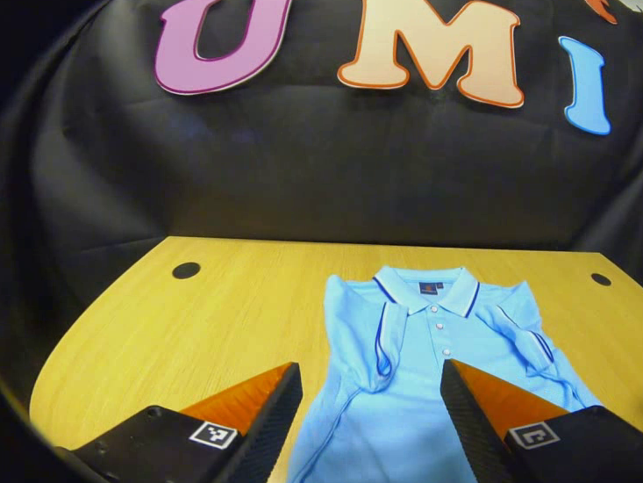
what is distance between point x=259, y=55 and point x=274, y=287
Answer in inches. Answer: 16.1 in
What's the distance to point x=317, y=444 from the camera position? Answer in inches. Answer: 6.6 in
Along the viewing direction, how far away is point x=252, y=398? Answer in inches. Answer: 4.0 in
